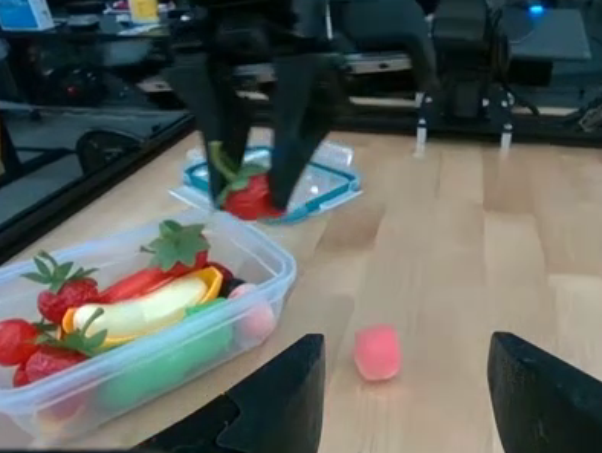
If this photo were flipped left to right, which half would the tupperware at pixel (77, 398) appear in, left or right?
Right
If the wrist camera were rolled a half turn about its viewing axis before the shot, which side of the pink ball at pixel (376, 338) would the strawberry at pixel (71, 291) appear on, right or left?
Right
